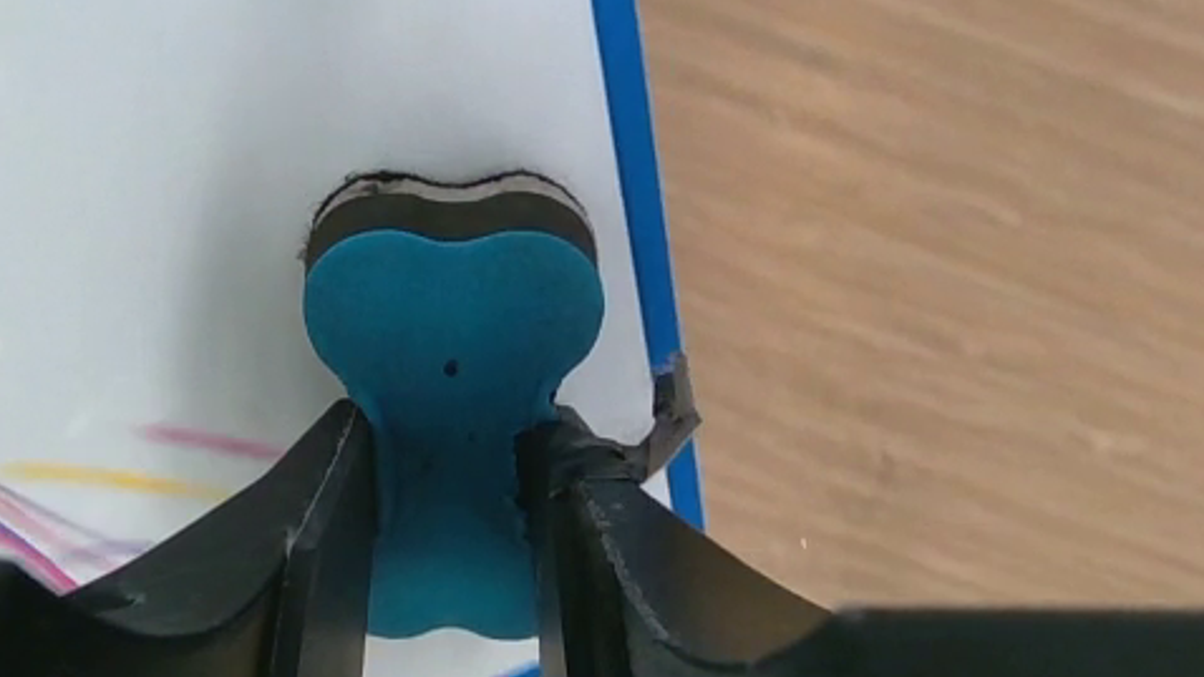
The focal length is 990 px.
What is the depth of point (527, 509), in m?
0.134
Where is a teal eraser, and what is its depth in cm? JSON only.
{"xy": [449, 393], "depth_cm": 12.8}
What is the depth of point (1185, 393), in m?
0.238
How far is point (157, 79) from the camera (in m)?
0.128
